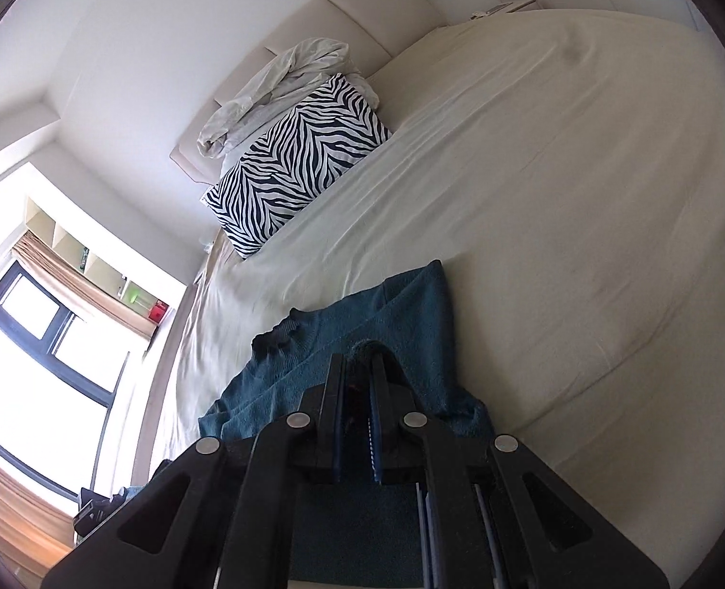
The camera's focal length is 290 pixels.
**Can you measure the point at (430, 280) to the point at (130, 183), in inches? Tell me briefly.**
Measured in 3D, the distance from the point at (430, 280) to the point at (130, 183) is 99.9 inches.

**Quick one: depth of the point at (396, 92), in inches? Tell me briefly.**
The range from the camera to the point at (396, 92) is 31.8 inches.

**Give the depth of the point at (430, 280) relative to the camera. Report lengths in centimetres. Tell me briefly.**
The point at (430, 280) appears at a camera distance of 30.0 centimetres.

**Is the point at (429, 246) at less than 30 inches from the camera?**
Yes.

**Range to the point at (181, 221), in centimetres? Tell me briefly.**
The point at (181, 221) has a depth from the camera of 202.7 centimetres.

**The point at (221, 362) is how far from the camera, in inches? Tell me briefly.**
In this image, the depth of the point at (221, 362) is roughly 23.2 inches.

